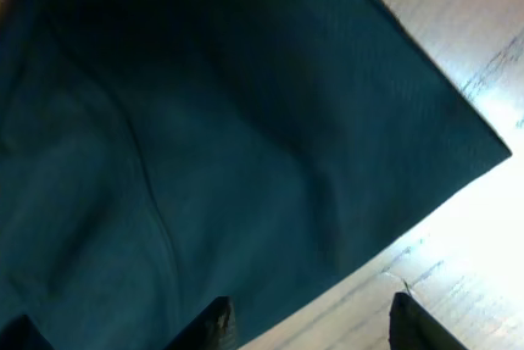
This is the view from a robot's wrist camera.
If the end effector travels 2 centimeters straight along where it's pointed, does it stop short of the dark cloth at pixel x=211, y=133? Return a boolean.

True

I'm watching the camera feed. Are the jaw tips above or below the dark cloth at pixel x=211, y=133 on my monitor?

The jaw tips appear below the dark cloth at pixel x=211, y=133 in the camera image.

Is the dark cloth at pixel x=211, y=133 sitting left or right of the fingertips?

Left, no doubt.

